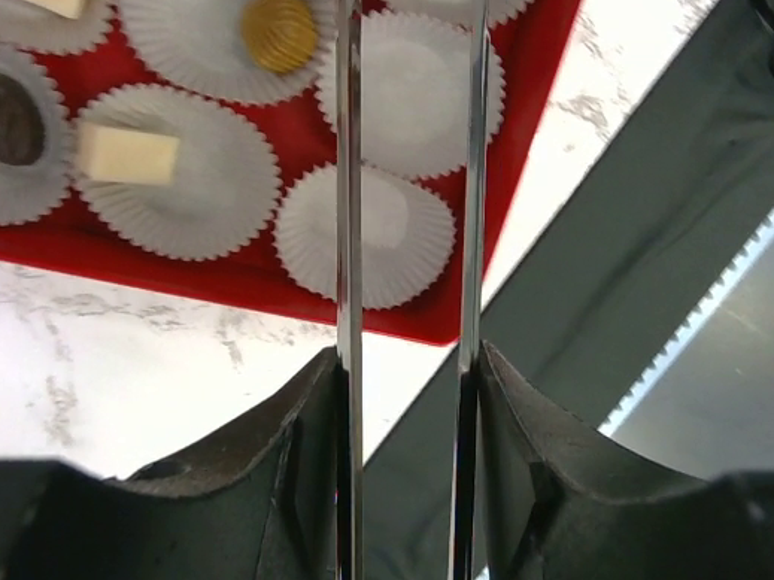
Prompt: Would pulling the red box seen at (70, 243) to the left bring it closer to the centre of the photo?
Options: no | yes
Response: no

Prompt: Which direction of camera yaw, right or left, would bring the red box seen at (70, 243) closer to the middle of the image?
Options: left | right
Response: left

